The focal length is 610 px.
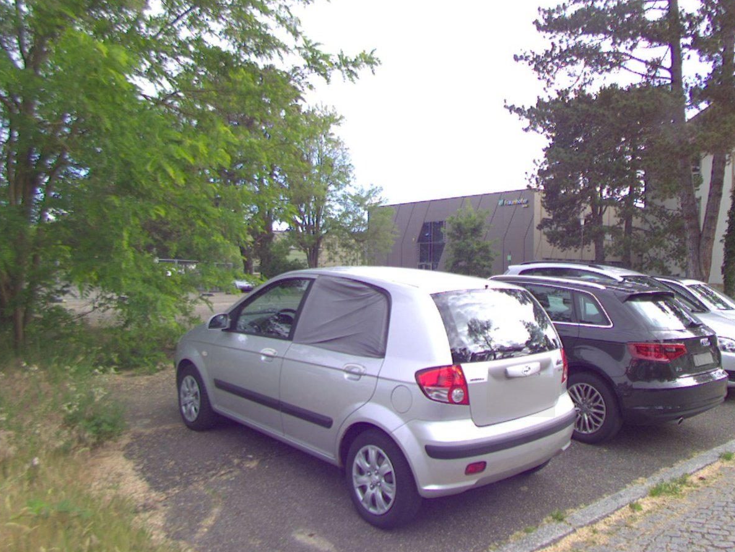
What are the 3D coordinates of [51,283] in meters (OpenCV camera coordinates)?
(-3.38, 0.07, 6.85)

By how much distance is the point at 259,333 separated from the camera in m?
5.18

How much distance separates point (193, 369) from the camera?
18.0 ft

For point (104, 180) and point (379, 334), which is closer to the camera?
point (379, 334)

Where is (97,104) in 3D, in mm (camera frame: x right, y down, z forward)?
(-2157, -1326, 5087)

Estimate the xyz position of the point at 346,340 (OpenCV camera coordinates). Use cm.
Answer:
(-13, 41, 403)

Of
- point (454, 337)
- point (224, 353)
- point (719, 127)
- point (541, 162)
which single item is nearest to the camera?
point (454, 337)

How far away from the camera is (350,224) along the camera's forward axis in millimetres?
45846

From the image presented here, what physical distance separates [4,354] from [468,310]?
5.15 metres

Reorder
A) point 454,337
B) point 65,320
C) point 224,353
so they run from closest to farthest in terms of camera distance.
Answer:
point 454,337, point 224,353, point 65,320

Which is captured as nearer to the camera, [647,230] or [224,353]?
[224,353]

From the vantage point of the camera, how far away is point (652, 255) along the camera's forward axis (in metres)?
44.9

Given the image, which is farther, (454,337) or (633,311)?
(633,311)

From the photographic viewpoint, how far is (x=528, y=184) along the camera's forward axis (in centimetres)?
2323

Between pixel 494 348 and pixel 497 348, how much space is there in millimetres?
24

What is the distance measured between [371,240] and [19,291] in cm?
4098

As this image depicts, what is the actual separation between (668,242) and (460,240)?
1685cm

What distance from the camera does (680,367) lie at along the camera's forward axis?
5.10m

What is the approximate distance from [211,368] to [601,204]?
44.2 m

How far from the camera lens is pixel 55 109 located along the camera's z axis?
5.44 m

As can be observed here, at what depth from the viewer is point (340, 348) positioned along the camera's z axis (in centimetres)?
399

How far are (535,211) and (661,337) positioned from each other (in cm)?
5867

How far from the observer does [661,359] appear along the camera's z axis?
5074mm
